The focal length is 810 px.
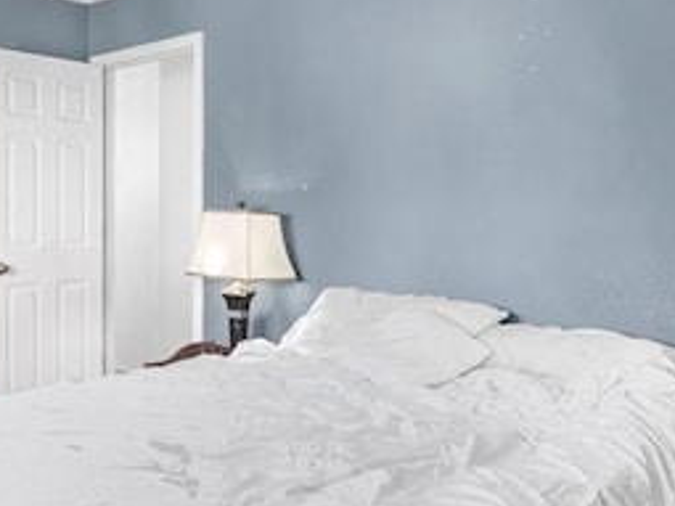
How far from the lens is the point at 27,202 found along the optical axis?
4109mm

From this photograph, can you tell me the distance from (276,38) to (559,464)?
7.91 ft

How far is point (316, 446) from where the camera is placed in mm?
2071

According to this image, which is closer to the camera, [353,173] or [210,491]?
[210,491]

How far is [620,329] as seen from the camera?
3015 millimetres

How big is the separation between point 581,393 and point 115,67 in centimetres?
320

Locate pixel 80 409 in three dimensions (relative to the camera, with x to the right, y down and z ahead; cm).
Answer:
(-72, 44, 220)

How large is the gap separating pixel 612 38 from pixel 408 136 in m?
0.80

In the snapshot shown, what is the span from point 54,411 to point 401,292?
5.52 ft

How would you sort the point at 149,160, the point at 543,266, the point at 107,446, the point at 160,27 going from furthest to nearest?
the point at 149,160 > the point at 160,27 > the point at 543,266 > the point at 107,446

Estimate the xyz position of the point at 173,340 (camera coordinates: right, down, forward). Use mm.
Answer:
(-1157, 614, 5621)

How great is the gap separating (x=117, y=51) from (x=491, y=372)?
2.81 meters

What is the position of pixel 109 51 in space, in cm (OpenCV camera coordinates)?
(-130, -116, 448)

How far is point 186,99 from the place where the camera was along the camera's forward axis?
543cm

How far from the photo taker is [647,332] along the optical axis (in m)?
2.97

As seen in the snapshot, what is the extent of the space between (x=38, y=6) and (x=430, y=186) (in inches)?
96.9

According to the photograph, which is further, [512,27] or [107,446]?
[512,27]

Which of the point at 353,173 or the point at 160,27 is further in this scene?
the point at 160,27

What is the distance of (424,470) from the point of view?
1.98 metres

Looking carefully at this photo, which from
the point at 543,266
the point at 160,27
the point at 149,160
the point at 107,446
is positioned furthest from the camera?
the point at 149,160

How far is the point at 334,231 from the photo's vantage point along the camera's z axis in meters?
3.66

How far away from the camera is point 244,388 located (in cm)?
258

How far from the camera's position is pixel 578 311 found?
3093 millimetres
